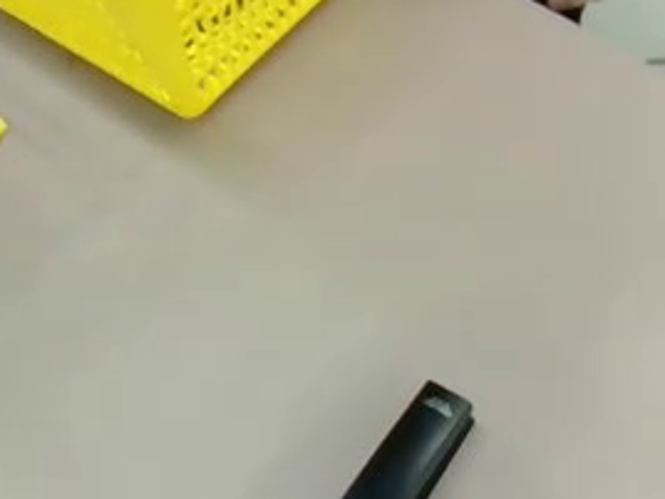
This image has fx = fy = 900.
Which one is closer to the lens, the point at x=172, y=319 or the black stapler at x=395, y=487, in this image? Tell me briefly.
Closer: the black stapler at x=395, y=487
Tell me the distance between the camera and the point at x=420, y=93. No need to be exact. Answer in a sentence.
Its depth is about 611 millimeters.
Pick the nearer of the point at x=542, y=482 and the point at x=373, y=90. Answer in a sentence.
The point at x=542, y=482 is the nearer one.
